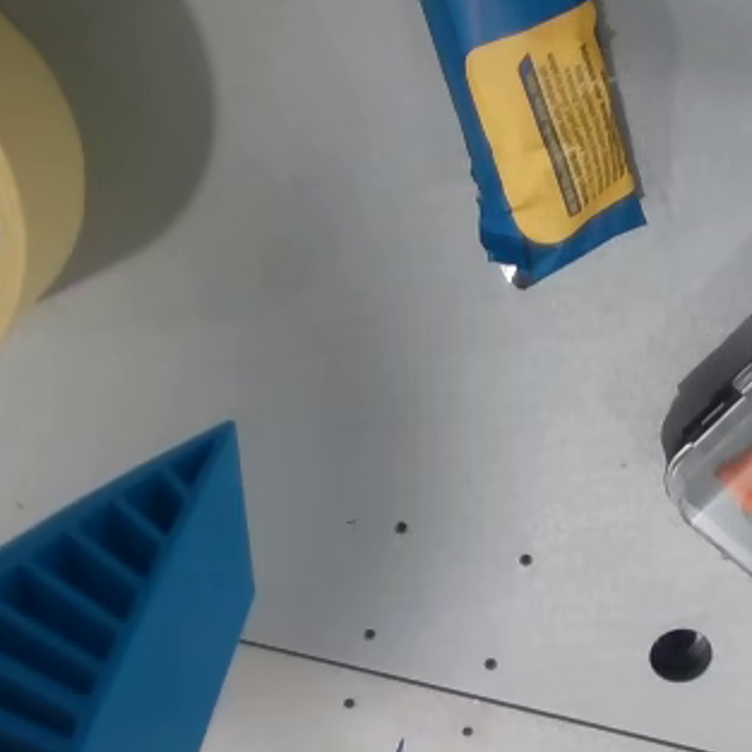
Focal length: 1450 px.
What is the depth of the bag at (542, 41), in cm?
32.4
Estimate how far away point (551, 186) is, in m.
0.33
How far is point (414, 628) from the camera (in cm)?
41.6
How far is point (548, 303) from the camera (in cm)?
37.5
